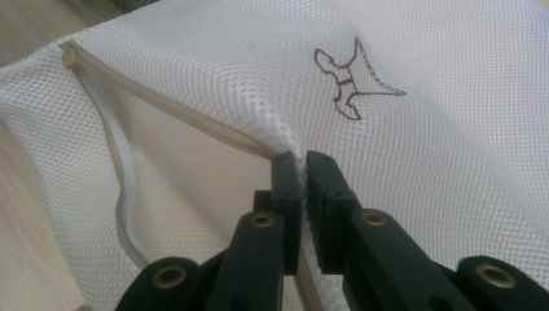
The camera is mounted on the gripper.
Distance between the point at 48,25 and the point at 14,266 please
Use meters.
roughly 0.215 m

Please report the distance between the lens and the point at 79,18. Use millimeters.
roughly 269 mm

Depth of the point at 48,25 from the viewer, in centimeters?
roughly 26.5 cm

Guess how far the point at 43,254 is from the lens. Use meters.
roughly 0.199 m

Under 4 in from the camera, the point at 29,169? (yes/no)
no

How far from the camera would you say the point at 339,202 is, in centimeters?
roughly 7.9 cm

